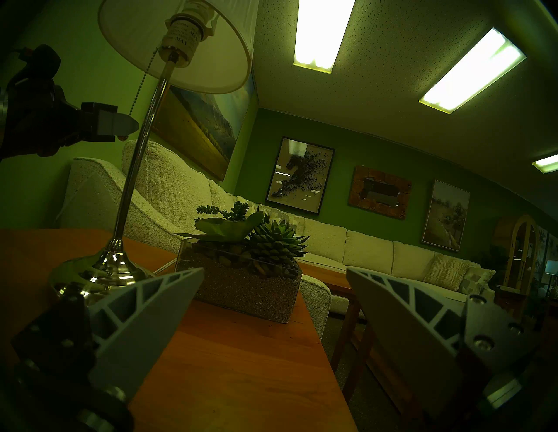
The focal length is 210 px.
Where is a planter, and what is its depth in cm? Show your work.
Location: (239, 282)
Edges: (176, 261), (296, 295)
Size in pixels = √((296 - 176)² + (295 - 261)²) = 125 px
Real size ≈ 20.0 cm
Distance = focal length × real size / size in pixels = 210 × 20.0 / 125 = 33.6 cm
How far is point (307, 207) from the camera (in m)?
2.941
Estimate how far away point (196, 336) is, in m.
0.238
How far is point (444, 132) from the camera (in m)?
2.434
